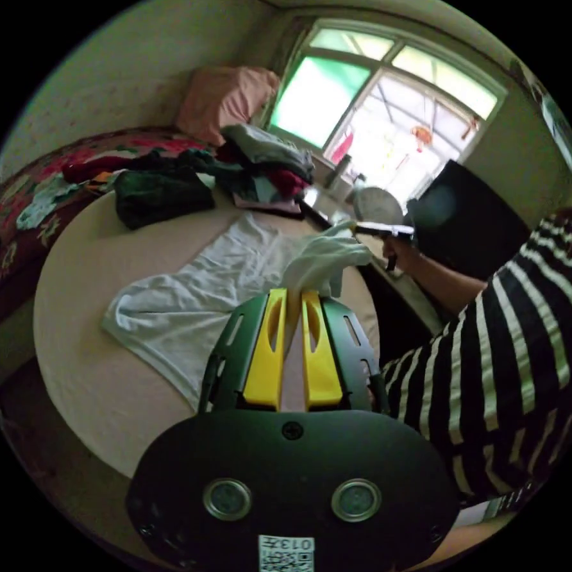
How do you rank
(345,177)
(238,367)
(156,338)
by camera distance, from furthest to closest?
(345,177) > (156,338) > (238,367)

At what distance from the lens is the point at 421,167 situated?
241.1 cm

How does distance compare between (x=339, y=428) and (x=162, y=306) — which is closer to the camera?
(x=339, y=428)

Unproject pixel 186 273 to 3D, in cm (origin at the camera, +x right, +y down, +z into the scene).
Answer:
(-21.9, -2.8, 36.5)

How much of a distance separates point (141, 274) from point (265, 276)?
29.1 cm

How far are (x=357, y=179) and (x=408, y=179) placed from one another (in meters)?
2.966

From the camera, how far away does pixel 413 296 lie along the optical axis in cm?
71.0

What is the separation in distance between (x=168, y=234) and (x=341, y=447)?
1.705 ft

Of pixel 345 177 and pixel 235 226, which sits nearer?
pixel 235 226

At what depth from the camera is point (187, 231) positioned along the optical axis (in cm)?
43.8

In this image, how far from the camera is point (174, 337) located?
0.270 m

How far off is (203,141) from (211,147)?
149 mm

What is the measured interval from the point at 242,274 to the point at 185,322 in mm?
179

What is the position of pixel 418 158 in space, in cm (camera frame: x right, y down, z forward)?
(237.9, -237.1, 224.1)

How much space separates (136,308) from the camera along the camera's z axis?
26.8 centimetres

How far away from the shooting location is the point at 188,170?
49.2cm

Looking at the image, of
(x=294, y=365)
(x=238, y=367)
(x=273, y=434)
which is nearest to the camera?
(x=273, y=434)

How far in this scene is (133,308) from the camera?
0.870ft

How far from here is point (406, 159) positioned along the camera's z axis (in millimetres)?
2473

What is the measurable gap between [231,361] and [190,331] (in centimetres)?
27.0

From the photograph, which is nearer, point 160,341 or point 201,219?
point 160,341

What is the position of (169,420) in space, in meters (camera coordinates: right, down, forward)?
(-0.176, 0.197, 0.189)

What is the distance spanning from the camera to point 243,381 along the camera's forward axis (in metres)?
0.065
